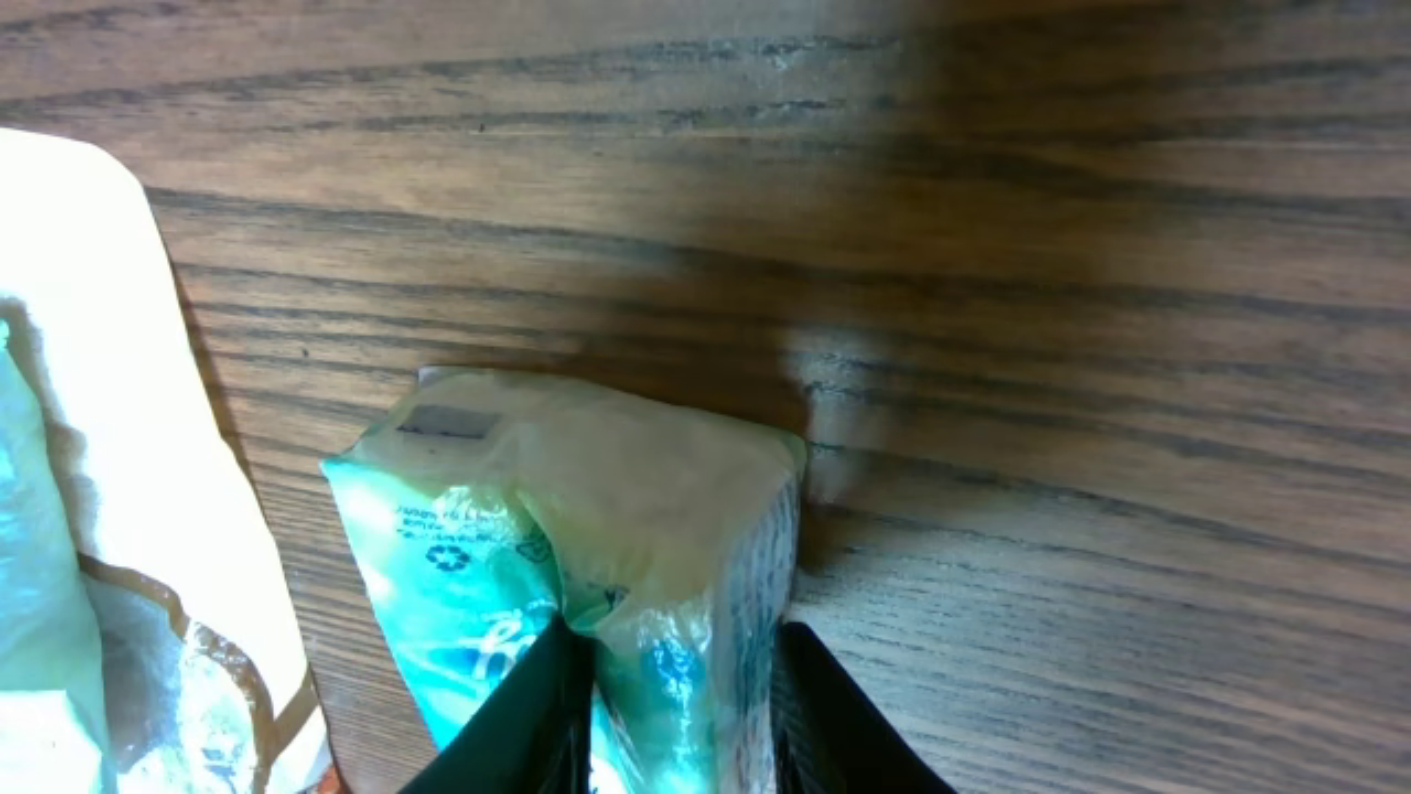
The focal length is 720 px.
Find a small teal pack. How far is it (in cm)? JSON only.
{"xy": [545, 497], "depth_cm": 7.7}
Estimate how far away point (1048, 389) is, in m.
0.074
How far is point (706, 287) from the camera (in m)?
0.078
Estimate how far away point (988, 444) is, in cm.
8.0
